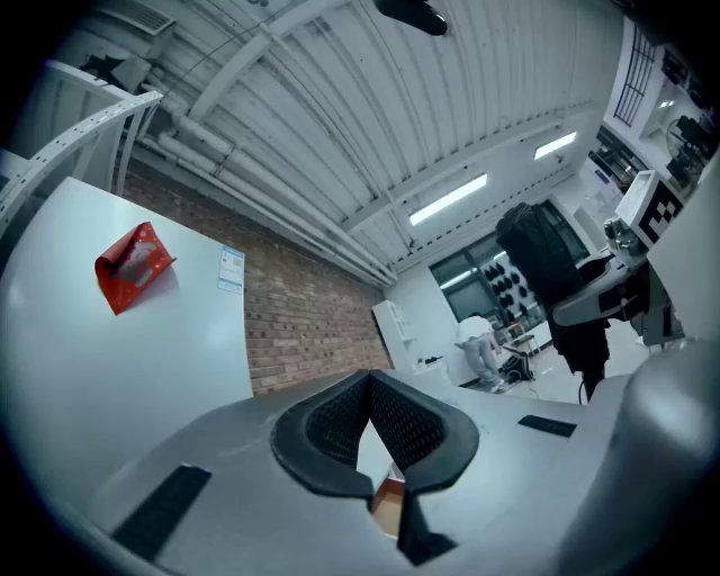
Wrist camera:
From the viewpoint of this shot, is pixel [498, 263] under 1 metre away? Yes or no?
Answer:
no
What depth would a depth sensor at the camera report for pixel [315, 213]?
Answer:
1.46 metres
Please report the distance between the lens and pixel [432, 234].
Answer:
3.04 metres
Pixel [384, 270] is how far from the camera?
Answer:
2.87 metres
Find the distance between pixel [366, 394] and the camera.
Answer:
0.10 metres
I'd like the distance from the camera to pixel [311, 163].
Answer:
1.35 metres
